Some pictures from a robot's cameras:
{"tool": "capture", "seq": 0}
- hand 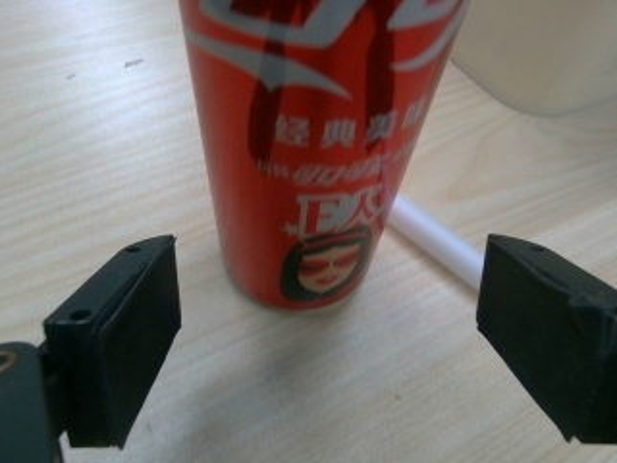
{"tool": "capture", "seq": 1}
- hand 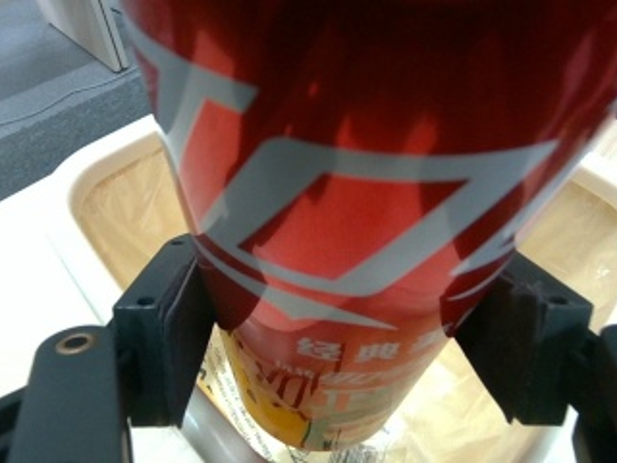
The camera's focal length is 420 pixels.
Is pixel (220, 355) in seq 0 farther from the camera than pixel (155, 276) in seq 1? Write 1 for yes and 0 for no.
1
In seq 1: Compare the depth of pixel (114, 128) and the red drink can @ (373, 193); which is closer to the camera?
the red drink can @ (373, 193)
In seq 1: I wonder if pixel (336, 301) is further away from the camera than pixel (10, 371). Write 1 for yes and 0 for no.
0
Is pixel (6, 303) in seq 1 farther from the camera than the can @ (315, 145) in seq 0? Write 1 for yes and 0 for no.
1
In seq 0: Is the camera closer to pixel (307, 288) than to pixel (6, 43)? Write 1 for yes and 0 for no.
1
